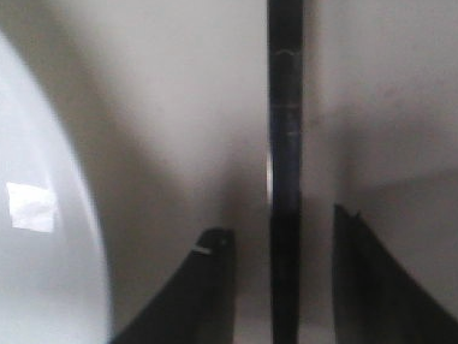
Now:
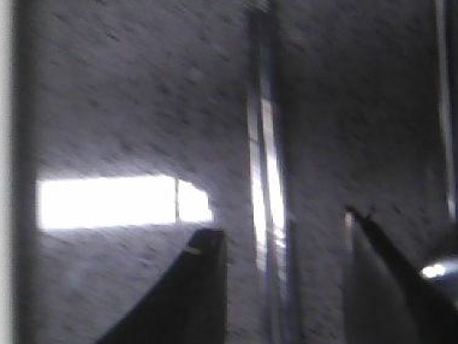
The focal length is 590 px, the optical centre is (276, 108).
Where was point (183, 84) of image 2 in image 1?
out of view
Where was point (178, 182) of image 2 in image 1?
out of view
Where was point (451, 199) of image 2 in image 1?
out of view
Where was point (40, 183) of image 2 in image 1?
out of view
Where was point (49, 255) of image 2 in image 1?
out of view
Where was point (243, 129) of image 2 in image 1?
out of view
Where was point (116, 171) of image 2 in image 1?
out of view
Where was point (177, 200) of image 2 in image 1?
out of view
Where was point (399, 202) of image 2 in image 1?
out of view
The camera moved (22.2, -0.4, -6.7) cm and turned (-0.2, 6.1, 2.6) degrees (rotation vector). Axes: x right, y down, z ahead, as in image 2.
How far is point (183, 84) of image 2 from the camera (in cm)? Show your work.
Match in image 1: out of view, so can't triangulate
Depth ≈ 20.8 cm
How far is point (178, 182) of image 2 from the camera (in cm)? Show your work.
Match in image 1: out of view, so can't triangulate
Depth ≈ 21.0 cm
